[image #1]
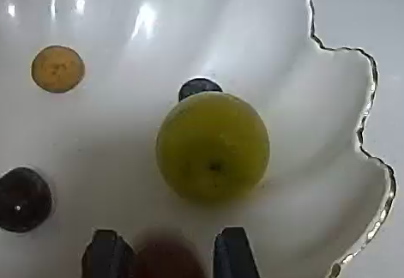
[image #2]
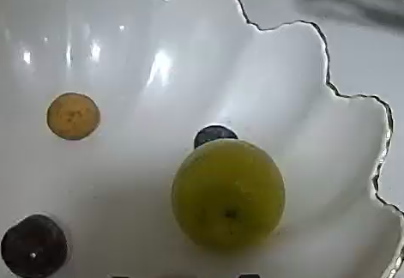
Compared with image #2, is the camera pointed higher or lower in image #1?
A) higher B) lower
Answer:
B) lower
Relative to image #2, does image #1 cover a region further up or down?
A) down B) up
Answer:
A) down
